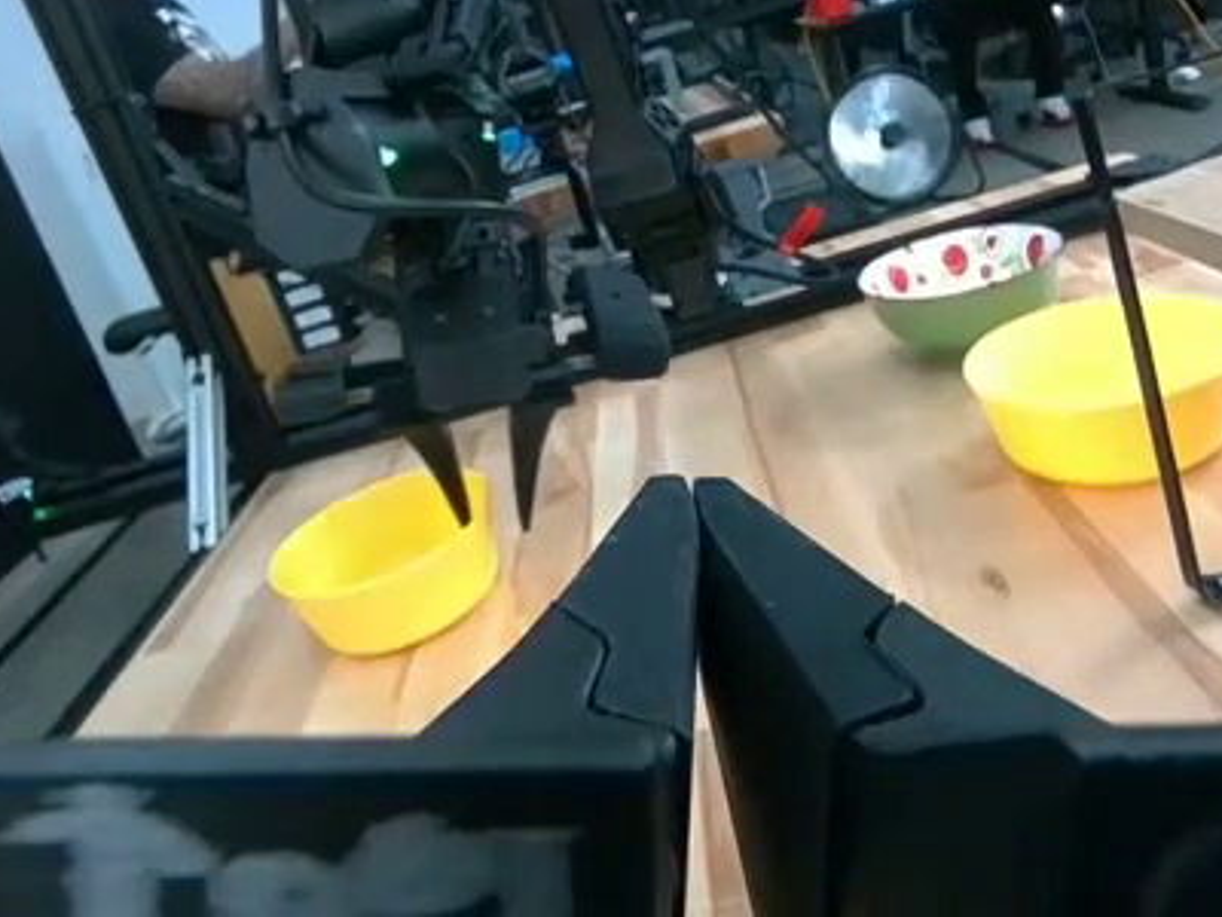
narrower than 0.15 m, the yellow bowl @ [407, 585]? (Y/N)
Y.
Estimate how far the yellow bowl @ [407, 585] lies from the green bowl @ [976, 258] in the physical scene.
Approximately 0.411 m.
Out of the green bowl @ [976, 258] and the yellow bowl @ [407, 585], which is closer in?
The yellow bowl is closer to the camera.
